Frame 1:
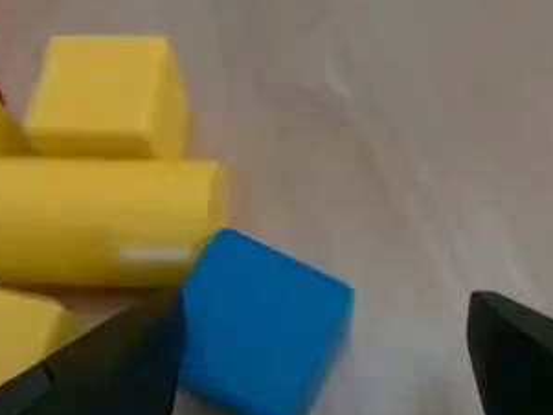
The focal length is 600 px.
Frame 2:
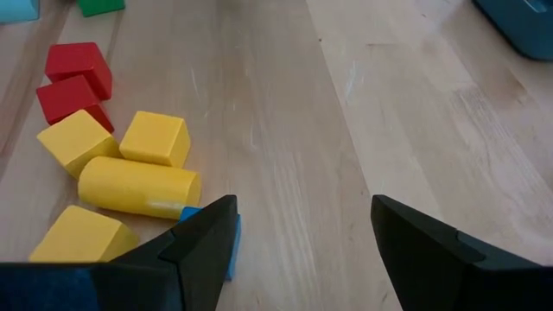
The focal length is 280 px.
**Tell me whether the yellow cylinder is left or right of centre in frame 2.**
left

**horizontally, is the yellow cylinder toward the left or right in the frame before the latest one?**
left

